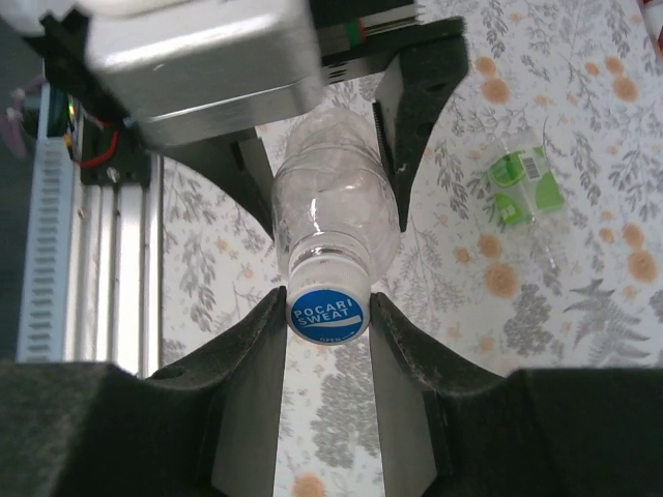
Scrolling through this picture from its lower end, which of the cap seen at 327,313 or the bottle seen at 337,235 do you come across first?
(A) the cap
(B) the bottle
(A)
Turn the image a quarter turn counterclockwise. Which of the cap seen at 327,313 or the bottle seen at 337,235 would then be further right?
(A) the bottle
(B) the cap
(B)
